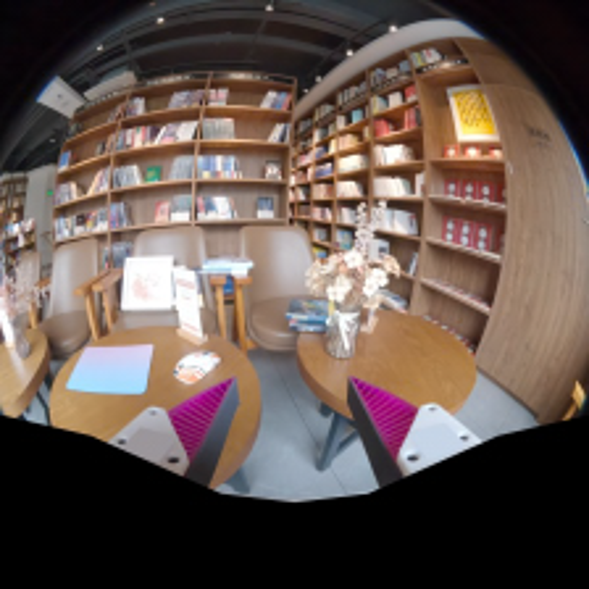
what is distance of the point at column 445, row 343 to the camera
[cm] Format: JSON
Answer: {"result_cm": 66.7}
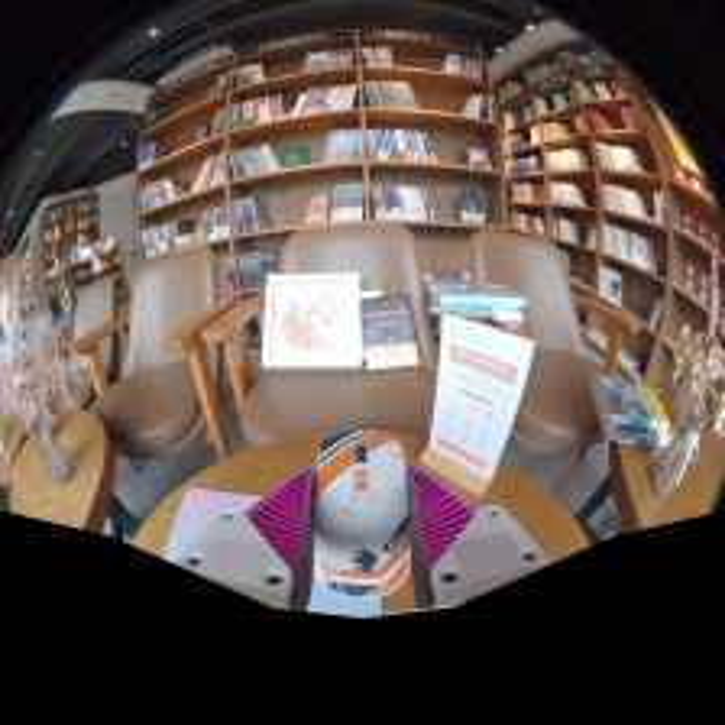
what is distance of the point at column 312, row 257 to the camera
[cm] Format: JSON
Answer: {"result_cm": 86.1}
